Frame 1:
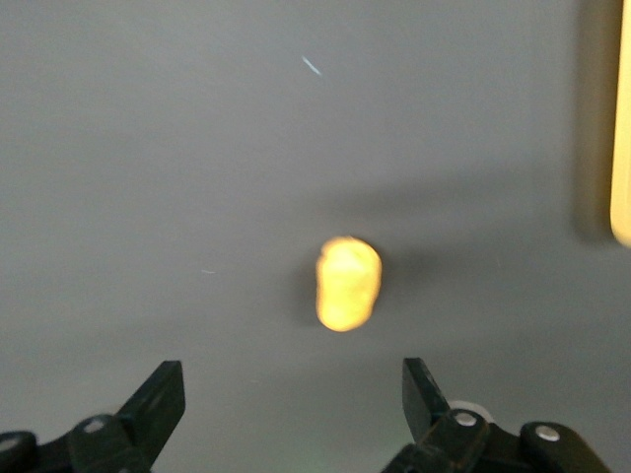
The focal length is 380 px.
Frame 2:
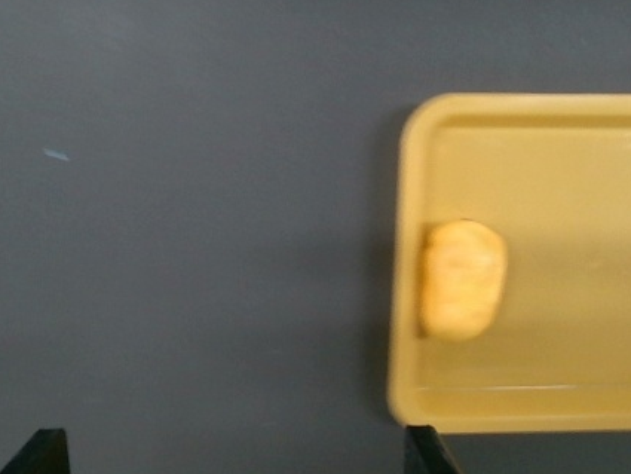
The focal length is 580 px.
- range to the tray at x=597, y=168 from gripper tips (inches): 15.2
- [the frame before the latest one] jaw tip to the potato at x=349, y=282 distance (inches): 7.4
